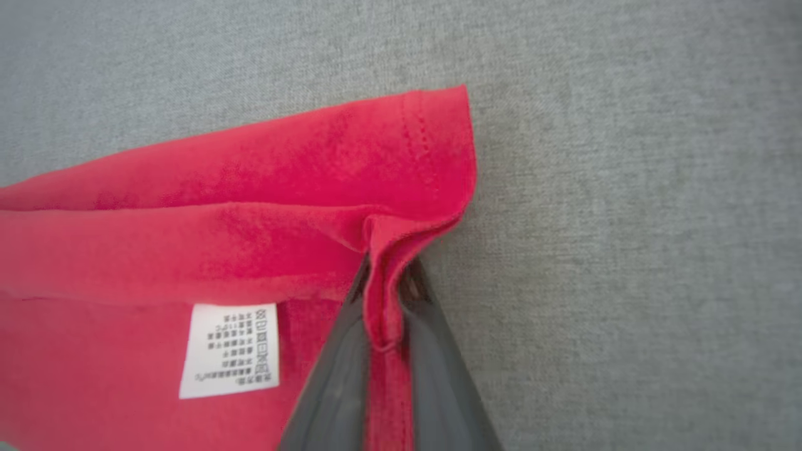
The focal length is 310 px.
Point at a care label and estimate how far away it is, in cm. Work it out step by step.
Location: (232, 346)
Edge pixels: (229, 306), (229, 393)
Span in the image = 393 - 306 = 87 px
Physical span ≈ 2.5 cm
Depth = focal length · physical span / span in the image = 310 · 2.5 / 87 = 8.9 cm
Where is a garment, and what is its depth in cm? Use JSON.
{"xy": [235, 217], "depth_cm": 9.6}
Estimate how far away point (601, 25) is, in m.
0.09
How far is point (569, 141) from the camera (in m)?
0.09
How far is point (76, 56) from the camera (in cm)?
15.3
